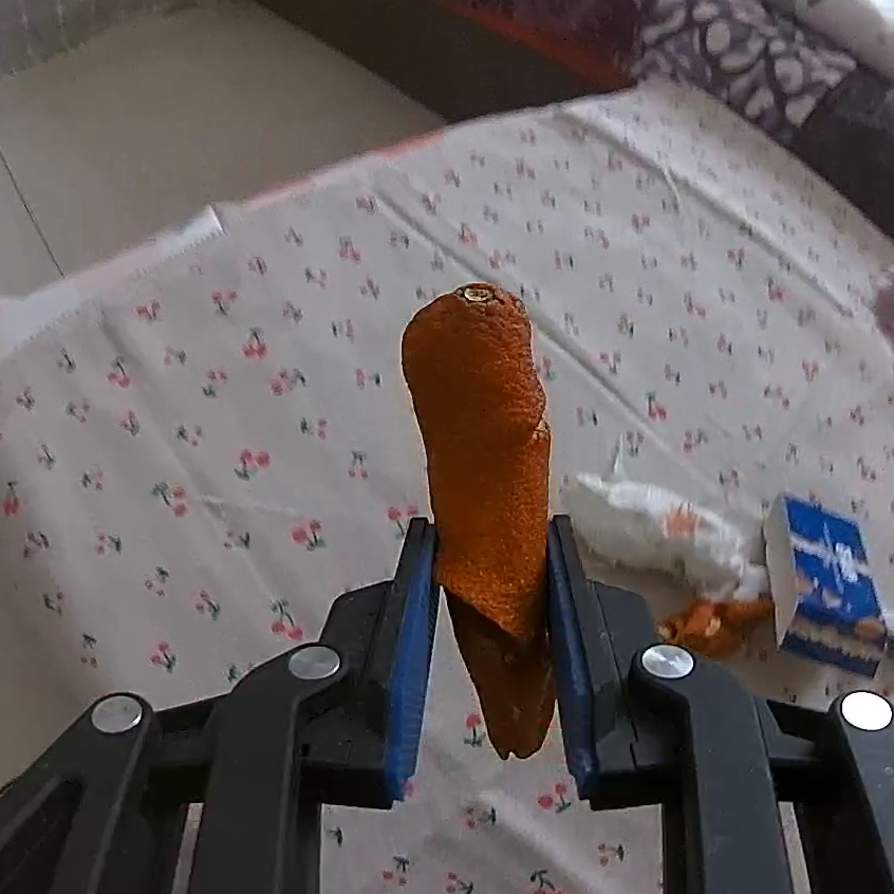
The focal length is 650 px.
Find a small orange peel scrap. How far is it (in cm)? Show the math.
Location: (477, 393)
Edge pixels: (436, 530), (548, 512)
Size in the image = √((548 - 436)² + (530 - 512)²) = 113 px
Real size ≈ 2.0 cm
Depth = focal length × real size / size in the image = 650 × 2.0 / 113 = 11.5 cm
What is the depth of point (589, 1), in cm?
63.8
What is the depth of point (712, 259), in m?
0.438
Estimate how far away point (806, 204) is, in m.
0.517
